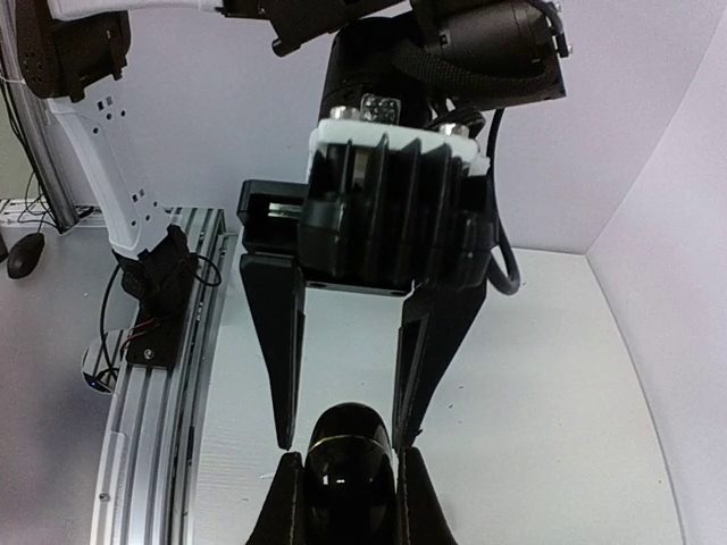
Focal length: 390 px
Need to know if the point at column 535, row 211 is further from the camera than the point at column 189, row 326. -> yes
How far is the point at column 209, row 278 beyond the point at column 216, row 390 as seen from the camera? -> ~0.107 m
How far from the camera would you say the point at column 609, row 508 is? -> ~0.407 m
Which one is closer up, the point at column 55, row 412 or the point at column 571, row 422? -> the point at column 55, row 412
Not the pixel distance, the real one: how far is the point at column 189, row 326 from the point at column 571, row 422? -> ~0.581 m
